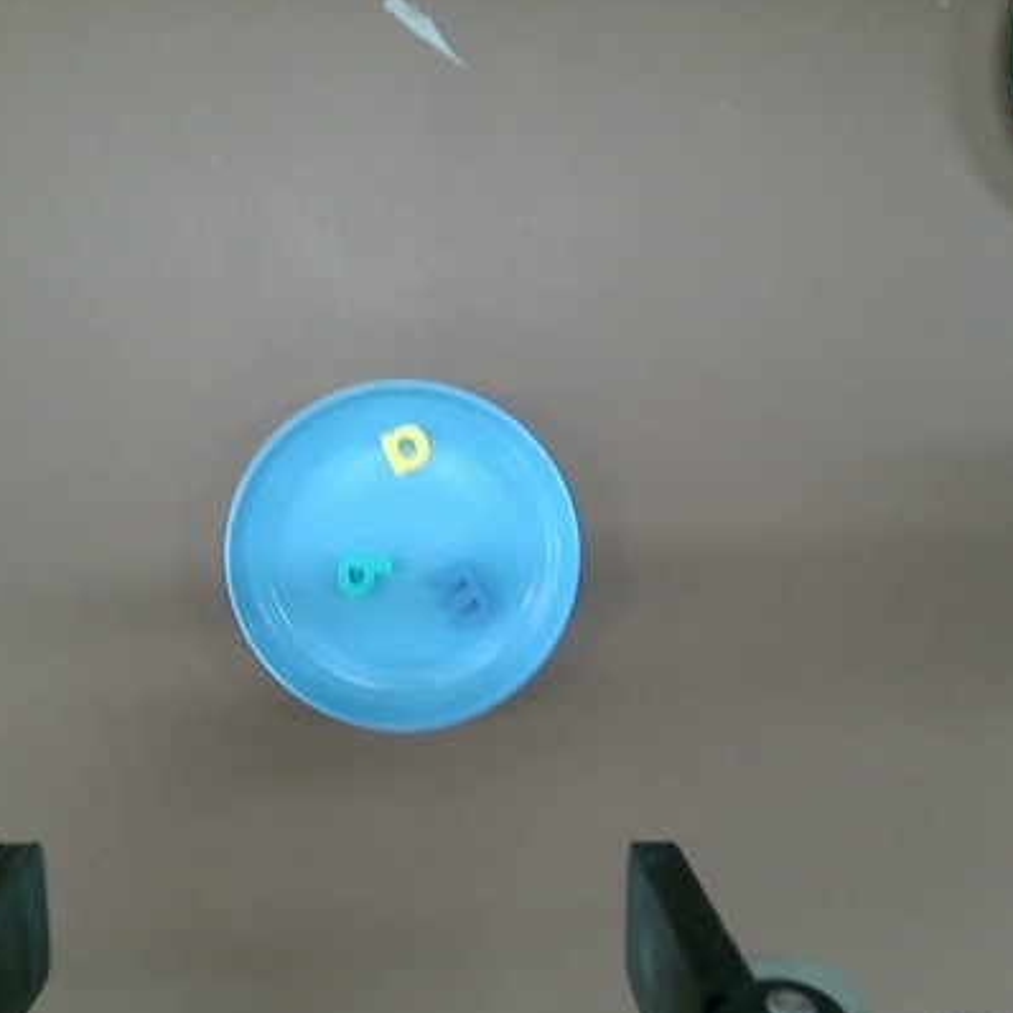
Tell me if the blue plate seen at (403,543) is wider than 5 inches. Return JSON.
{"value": true}
In this picture, how far from the camera is the blue plate seen at (403,543)? [inches] Return JSON.
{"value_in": 22.4}
